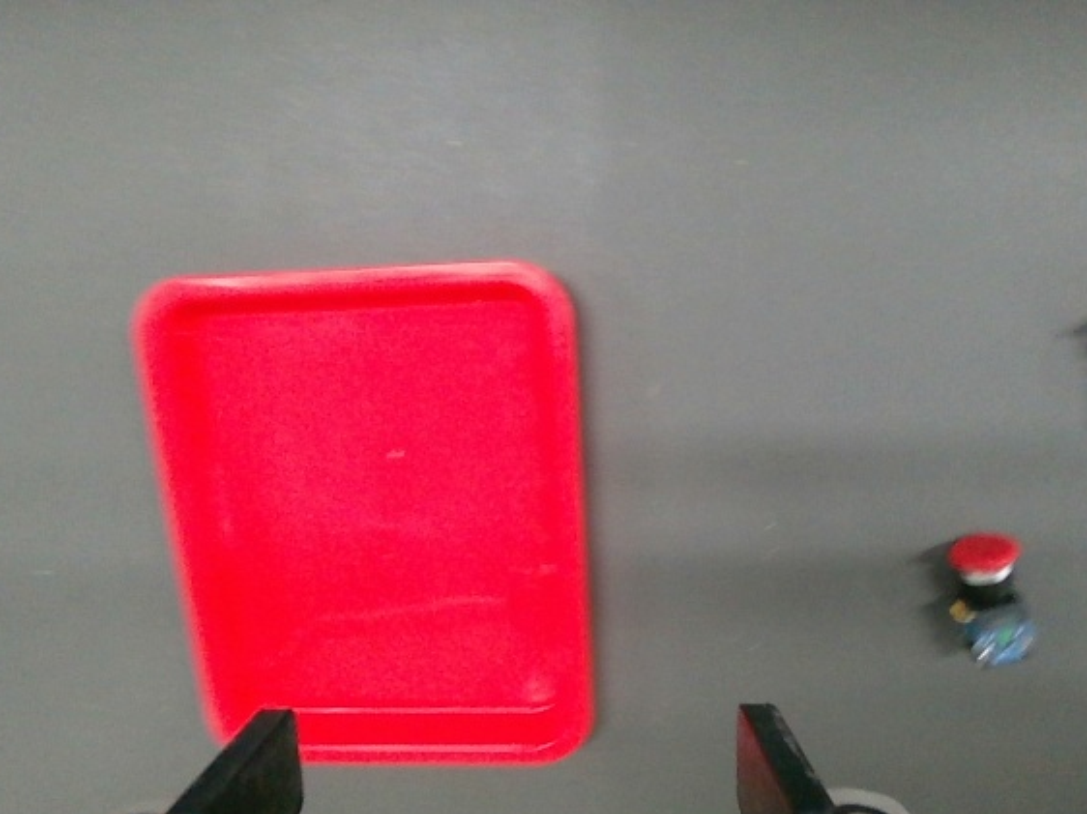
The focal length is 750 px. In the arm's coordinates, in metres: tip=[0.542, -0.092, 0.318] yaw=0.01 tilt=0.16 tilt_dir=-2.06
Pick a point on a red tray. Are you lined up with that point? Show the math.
Red tray: pixel (366, 430)
Spot straight below the gripper: (590, 455)
Offset right in the picture ≈ -0.144 m
Offset up in the picture ≈ 0.017 m
Picture right, in the arm's axes = (cos(yaw), sin(yaw)) = (cos(0.01), sin(0.01)) = (1.000, 0.010)
Picture up, in the arm's axes = (-sin(yaw), cos(yaw)) = (-0.010, 1.000)
Move = offset right · picture right + offset up · picture up = -0.144 · (1.000, 0.010) + 0.017 · (-0.010, 1.000) = (-0.144, 0.016) m
New position = tip + move = (0.542, -0.092) + (-0.144, 0.016) = (0.398, -0.076) m
Distance to move = √((-0.144)² + 0.016²) = 0.145 m
Lined up (within 0.02 m)? 0.145 ≥ 0.02, so no
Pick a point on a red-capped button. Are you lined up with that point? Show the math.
Red-capped button: pixel (977, 552)
Spot straight below the gripper: (590, 455)
Offset right in the picture ≈ 0.240 m
Offset up in the picture ≈ -0.058 m
Picture right, in the arm's axes = (cos(yaw), sin(yaw)) = (cos(0.01), sin(0.01)) = (1.000, 0.010)
Picture up, in the arm's axes = (-sin(yaw), cos(yaw)) = (-0.010, 1.000)
Move = offset right · picture right + offset up · picture up = 0.240 · (1.000, 0.010) + (-0.058) · (-0.010, 1.000) = (0.241, -0.056) m
New position = tip + move = (0.542, -0.092) + (0.241, -0.056) = (0.783, -0.148) m
Distance to move = √(0.241² + (-0.056)²) = 0.247 m
Lined up (within 0.02 m)? 0.247 ≥ 0.02, so no
